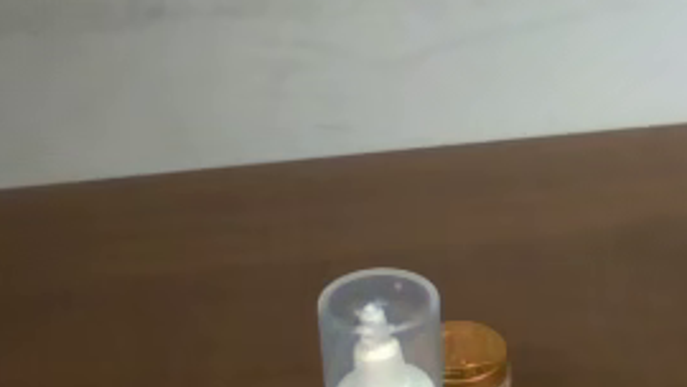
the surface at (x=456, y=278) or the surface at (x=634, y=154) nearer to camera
the surface at (x=456, y=278)

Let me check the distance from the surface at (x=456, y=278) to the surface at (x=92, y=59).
0.320 m

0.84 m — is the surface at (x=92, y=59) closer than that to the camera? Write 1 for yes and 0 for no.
1

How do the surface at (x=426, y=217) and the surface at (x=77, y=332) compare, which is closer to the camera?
the surface at (x=77, y=332)

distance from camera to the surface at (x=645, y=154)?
0.579 m

